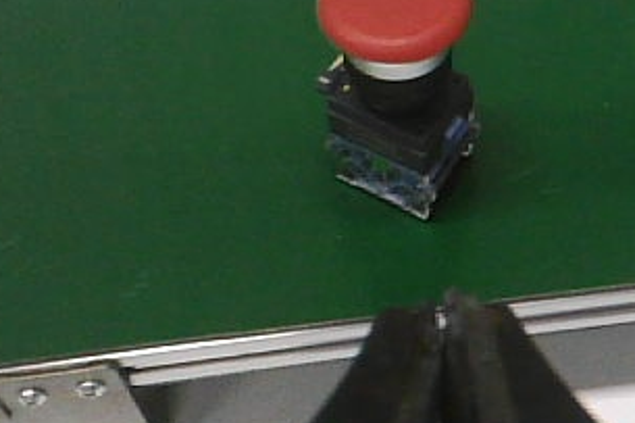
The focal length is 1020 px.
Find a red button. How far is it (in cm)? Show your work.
Pixel: (396, 3)
Opposite edges: (317, 4), (471, 4)
Span in the image = 471 - 317 = 154 px
True span ≈ 3.6 cm
Depth = focal length · true span / span in the image = 1020 · 3.6 / 154 = 23.8 cm
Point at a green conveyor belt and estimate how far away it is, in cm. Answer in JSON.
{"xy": [26, 169], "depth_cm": 31.1}
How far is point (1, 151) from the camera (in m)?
0.32
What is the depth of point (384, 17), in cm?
23.7
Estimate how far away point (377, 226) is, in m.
0.30
